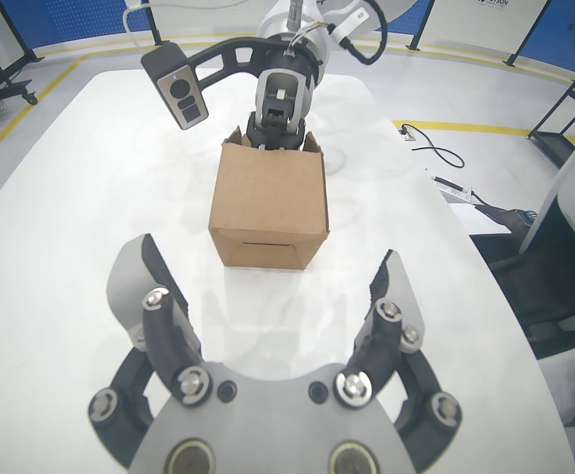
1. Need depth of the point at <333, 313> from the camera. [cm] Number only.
19.4
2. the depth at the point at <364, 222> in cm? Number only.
25.6
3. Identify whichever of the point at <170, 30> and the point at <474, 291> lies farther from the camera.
point at <170, 30>
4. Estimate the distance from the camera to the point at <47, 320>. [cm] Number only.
17.3
